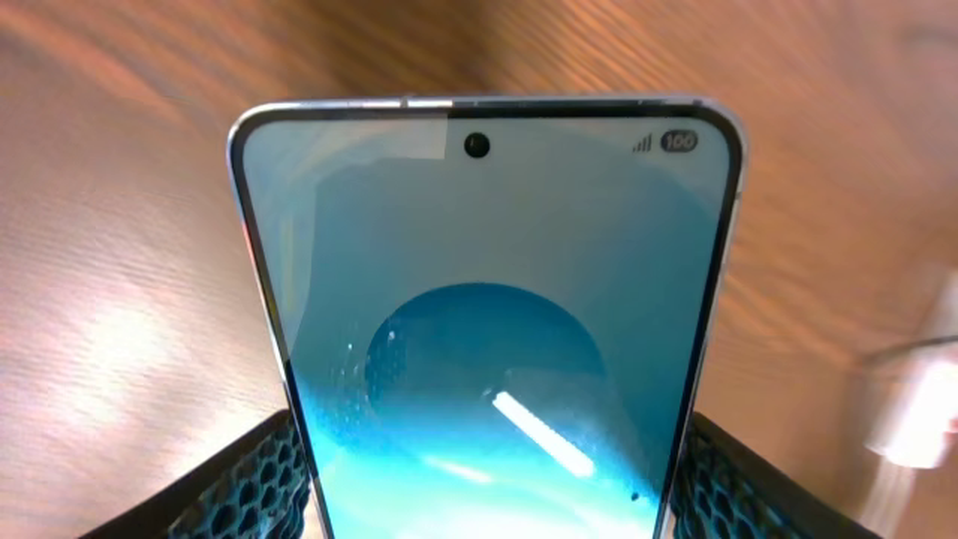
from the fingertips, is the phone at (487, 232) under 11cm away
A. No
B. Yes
B. Yes

